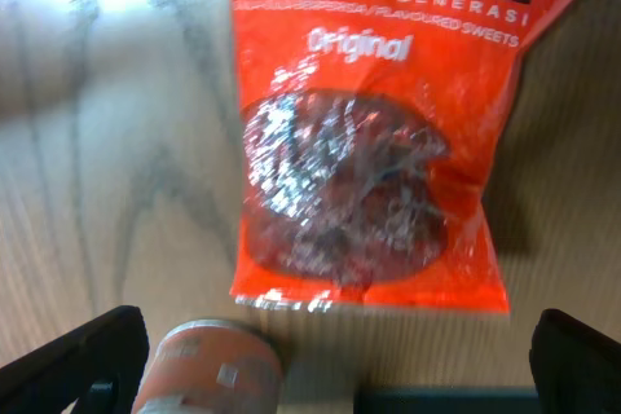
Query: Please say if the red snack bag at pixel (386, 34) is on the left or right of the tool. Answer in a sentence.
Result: For the red snack bag at pixel (386, 34), it's right.
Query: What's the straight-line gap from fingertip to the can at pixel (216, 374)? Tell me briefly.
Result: approx 118mm
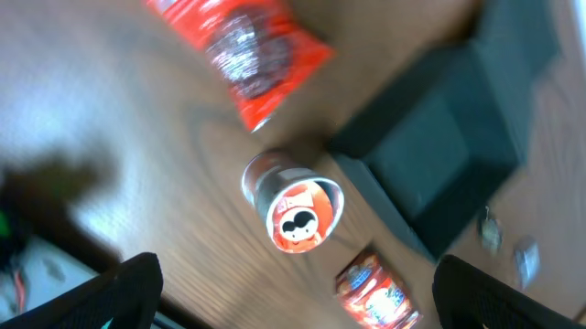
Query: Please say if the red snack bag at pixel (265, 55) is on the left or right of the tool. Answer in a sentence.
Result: For the red snack bag at pixel (265, 55), it's left.
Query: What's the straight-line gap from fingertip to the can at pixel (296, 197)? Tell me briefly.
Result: approx 171mm
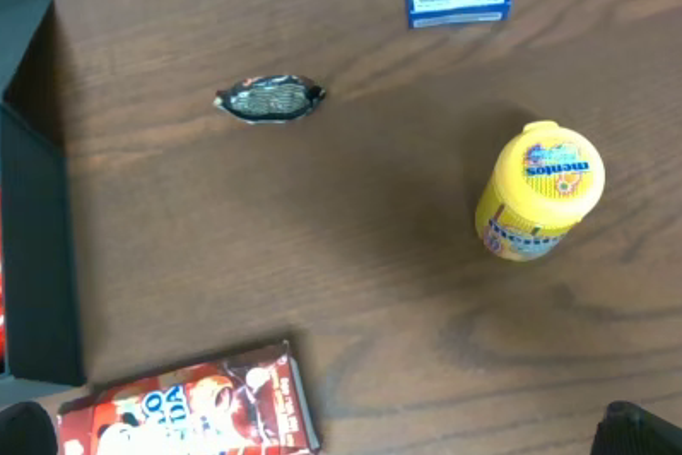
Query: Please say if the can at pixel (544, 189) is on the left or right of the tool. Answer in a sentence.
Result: For the can at pixel (544, 189), it's right.
